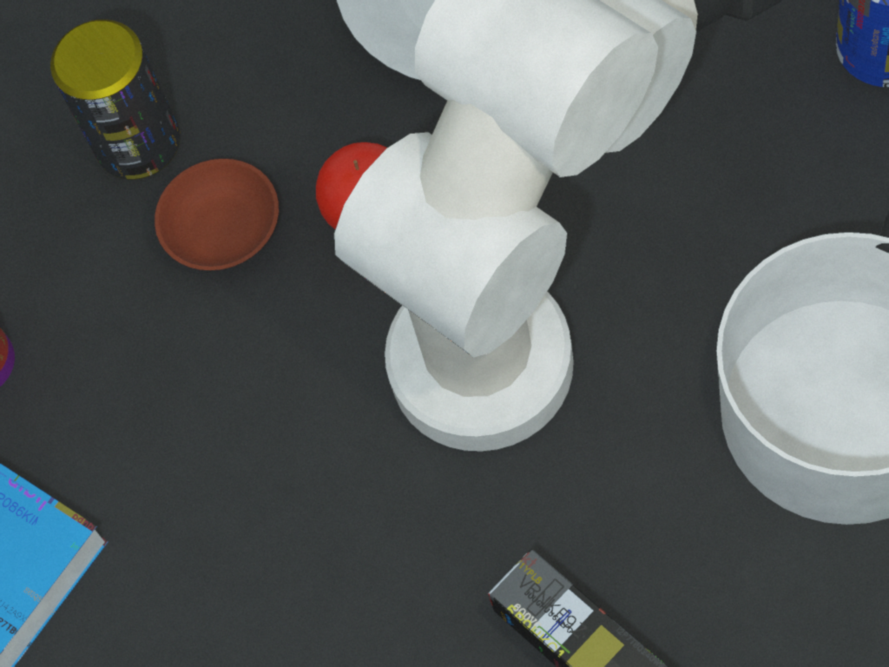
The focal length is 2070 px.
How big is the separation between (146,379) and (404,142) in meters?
0.320

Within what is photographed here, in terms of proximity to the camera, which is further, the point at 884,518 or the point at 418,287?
the point at 884,518

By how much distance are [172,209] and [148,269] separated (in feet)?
0.155

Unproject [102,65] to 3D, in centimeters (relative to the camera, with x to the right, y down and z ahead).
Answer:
(-23.9, -18.7, 144.3)

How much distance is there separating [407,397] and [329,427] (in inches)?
2.73

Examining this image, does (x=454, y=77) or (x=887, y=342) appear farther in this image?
(x=887, y=342)

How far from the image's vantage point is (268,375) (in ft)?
4.794

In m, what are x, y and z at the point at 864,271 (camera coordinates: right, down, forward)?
(0.282, -0.042, 1.386)

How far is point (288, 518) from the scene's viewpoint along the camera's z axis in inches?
55.65

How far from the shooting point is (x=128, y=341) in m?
1.486

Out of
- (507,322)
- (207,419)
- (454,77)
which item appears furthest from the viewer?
(207,419)

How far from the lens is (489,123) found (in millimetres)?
1199

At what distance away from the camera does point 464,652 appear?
1.358 metres

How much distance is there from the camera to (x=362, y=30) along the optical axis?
1.553 metres

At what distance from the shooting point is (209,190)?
152.3 centimetres

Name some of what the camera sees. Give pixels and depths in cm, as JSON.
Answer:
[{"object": "can", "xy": [115, 98], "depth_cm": 144.2}]

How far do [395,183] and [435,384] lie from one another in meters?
0.206

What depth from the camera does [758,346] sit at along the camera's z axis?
1421 millimetres
